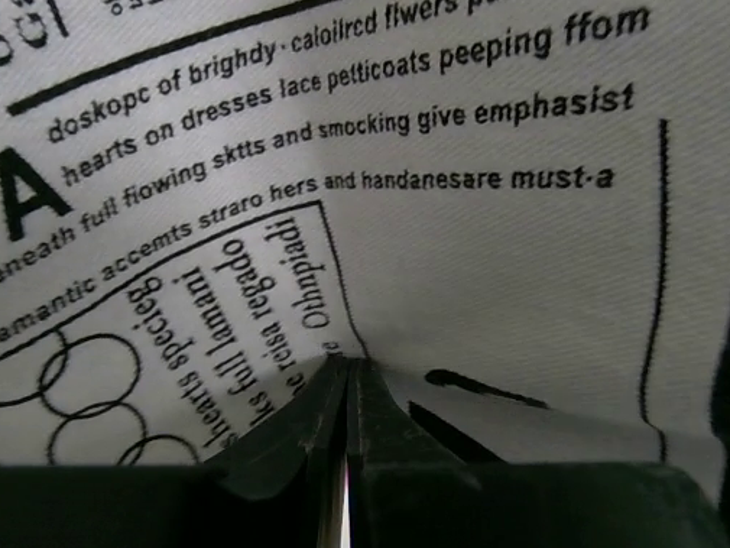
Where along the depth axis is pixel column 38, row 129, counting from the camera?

10.3 cm

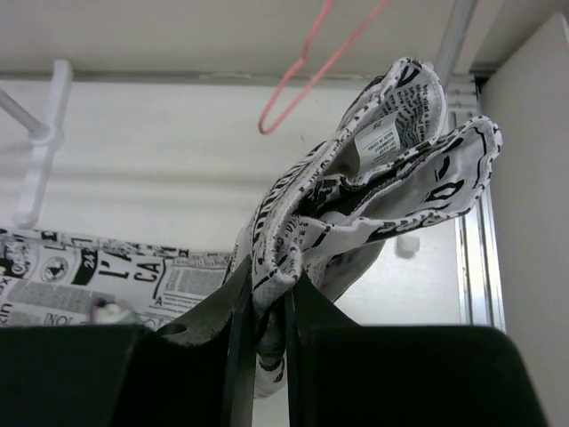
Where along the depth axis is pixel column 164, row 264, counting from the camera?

57.7 cm

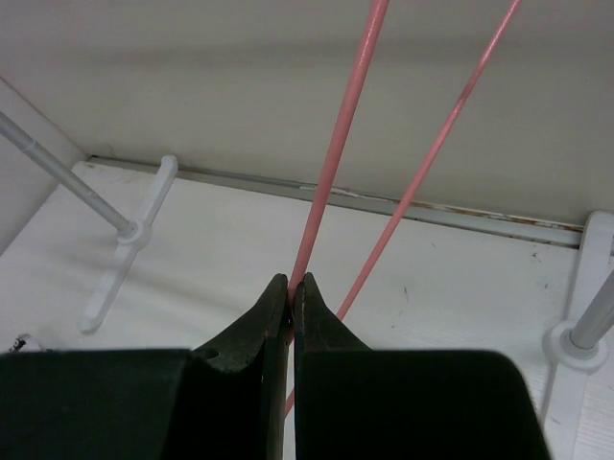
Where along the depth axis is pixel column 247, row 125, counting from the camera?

61.0 cm

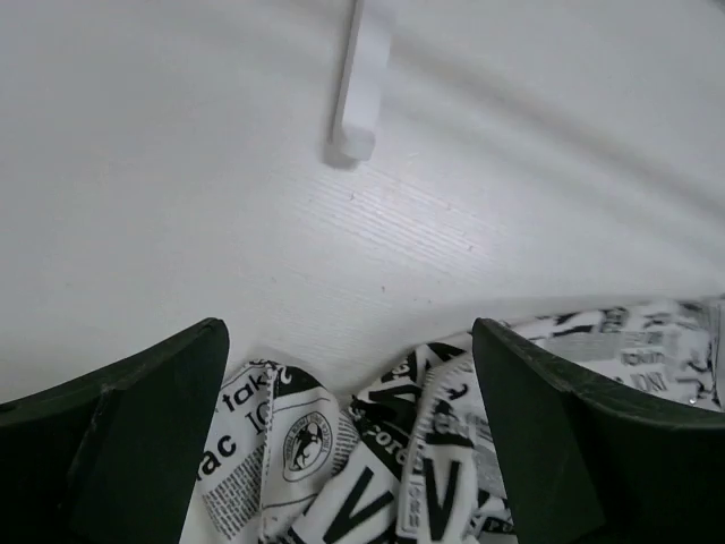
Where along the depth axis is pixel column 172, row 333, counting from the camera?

31.3 cm

